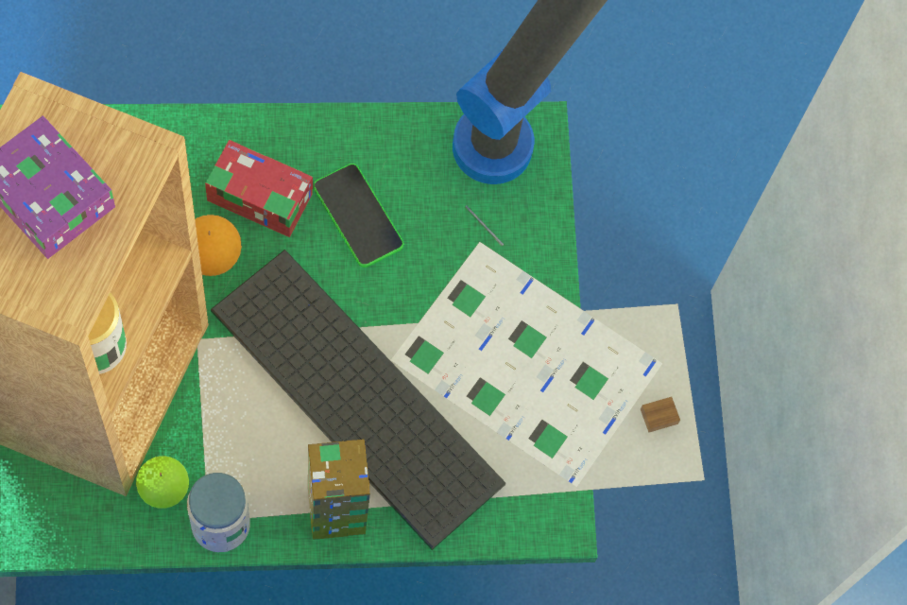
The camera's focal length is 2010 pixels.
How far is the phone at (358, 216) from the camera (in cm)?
285.4
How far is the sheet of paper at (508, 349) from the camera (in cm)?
269.5
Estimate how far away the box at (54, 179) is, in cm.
205.4
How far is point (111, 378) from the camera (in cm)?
231.2
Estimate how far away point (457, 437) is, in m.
2.613
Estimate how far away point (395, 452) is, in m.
2.597
